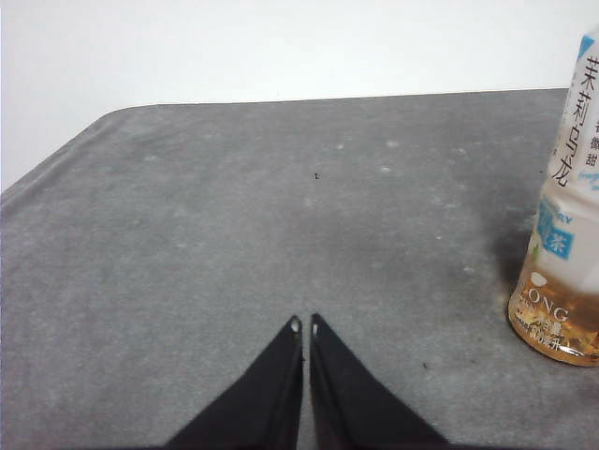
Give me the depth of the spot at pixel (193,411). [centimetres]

23.5 cm.

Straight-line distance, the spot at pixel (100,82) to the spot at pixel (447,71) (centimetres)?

54.0 cm.

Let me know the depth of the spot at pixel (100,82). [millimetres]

673 mm.

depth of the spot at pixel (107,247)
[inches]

14.7 in.

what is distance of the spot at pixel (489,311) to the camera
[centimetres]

28.5 cm.

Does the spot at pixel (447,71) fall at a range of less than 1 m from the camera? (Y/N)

Y.

